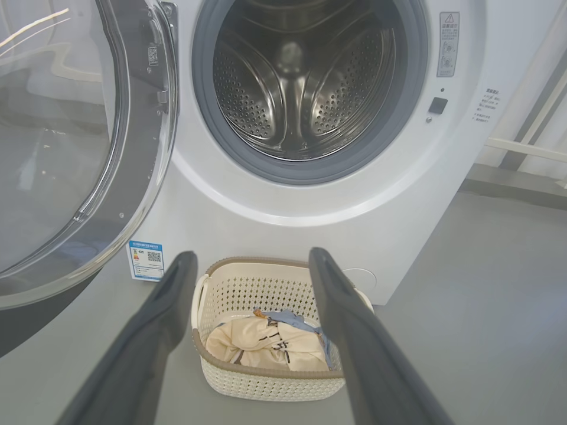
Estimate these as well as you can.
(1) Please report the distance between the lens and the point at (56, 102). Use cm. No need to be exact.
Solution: 23 centimeters, roughly.
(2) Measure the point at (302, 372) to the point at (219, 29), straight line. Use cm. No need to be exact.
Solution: Approximately 46 centimeters.
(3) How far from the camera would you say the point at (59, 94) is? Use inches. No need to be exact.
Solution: I'd say 9 inches.
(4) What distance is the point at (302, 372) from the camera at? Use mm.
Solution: That's 387 millimeters.
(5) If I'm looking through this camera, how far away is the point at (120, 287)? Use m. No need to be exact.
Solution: Depth: 0.60 meters.
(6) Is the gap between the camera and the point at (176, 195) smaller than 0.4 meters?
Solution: No.
